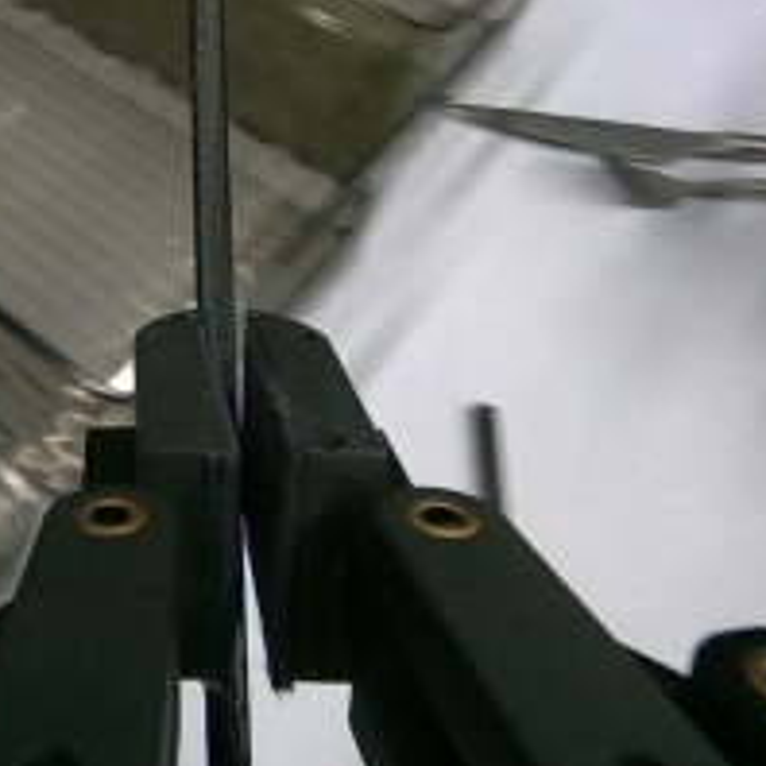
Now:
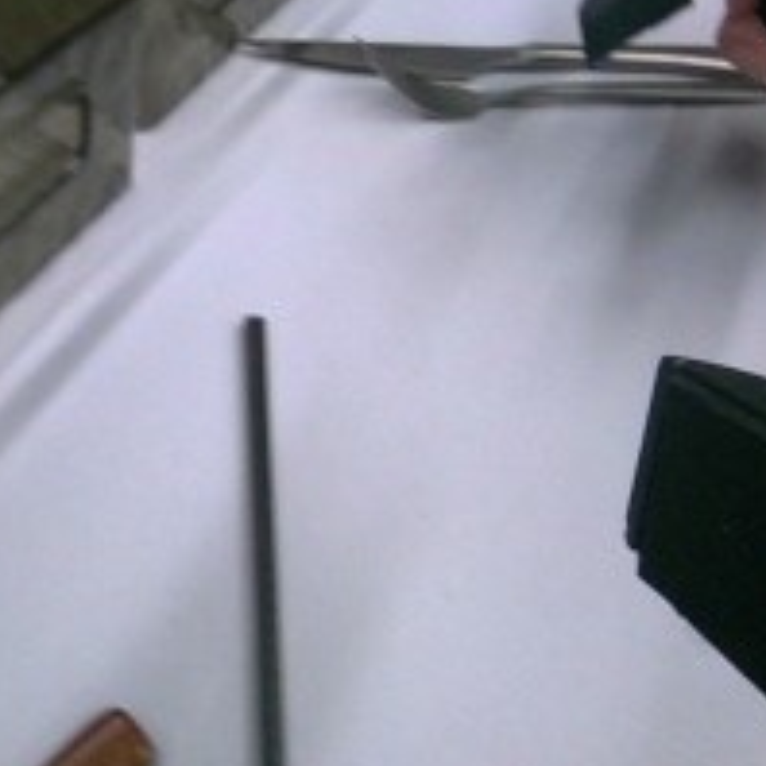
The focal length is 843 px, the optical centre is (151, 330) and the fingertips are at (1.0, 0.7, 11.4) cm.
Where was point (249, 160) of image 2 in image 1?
[464, 235]
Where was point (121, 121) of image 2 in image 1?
[373, 203]
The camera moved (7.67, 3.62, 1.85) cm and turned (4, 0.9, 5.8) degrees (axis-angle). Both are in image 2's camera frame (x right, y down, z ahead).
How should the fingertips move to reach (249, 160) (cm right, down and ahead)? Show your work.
In image 1: (464, 235)
Lens distortion: small
With the camera's turn undone = (464, 235) rotated by (-4, -0.9, -5.8) degrees = (439, 264)
Disparity in x = 439 - 249 = 190 px
Pixels from centre = 439 - 151 = 288 px
Depth = (focal length * move right - pixels from centre * move ahead) / disparity = (843 * 7.67 - 288 * 1.85) / 190 = (6465.81 - 532.8) / 190 = 5933.01 / 190 = 31.2 cm
Right of the camera = (x - centre x) * depth / focal length = (249 - 151) * 31.2 / 843 = 3.6 cm
Down from the camera = (y - centre y) * depth / focal length = (160 - 330) * 31.2 / 843 = -6.3 cm
Offset = (right, down, depth) - fingertips = (3.6, -6.3, 31.2) - (1.0, 0.7, 11.4) = (2.6, -7.0, 19.8) cm
If I closed now, would that point be between the fingertips? no
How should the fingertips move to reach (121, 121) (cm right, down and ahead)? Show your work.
In image 1: (373, 203)
Lens distortion: small
With the camera's turn undone = (373, 203) rotated by (-4, -0.9, -5.8) degrees = (346, 242)
Disparity in x = 346 - 121 = 225 px
Pixels from centre = 346 - 151 = 195 px
Depth = (focal length * move right - pixels from centre * move ahead) / disparity = (843 * 7.67 - 195 * 1.85) / 225 = (6465.81 - 360.75) / 225 = 6105.06 / 225 = 27.1 cm
Right of the camera = (x - centre x) * depth / focal length = (121 - 151) * 27.1 / 843 = -1.0 cm
Down from the camera = (y - centre y) * depth / focal length = (121 - 330) * 27.1 / 843 = -6.7 cm
Offset = (right, down, depth) - fingertips = (-1.0, -6.7, 27.1) - (1.0, 0.7, 11.4) = (-2.0, -7.4, 15.7) cm
If I closed now, would that point be between the fingertips? no
